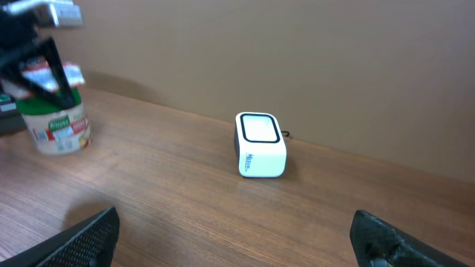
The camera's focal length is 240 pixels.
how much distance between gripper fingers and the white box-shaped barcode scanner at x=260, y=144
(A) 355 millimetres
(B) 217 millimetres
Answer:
(A)
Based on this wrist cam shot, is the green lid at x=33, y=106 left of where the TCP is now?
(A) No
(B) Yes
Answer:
(B)
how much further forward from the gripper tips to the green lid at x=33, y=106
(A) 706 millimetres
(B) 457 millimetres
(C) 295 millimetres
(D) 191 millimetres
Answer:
(D)
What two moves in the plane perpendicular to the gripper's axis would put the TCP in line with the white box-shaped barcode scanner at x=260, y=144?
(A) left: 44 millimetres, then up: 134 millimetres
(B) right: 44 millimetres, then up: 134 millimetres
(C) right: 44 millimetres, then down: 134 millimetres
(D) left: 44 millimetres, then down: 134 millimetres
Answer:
(C)
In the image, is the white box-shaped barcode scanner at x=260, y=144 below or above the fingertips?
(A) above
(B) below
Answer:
(A)
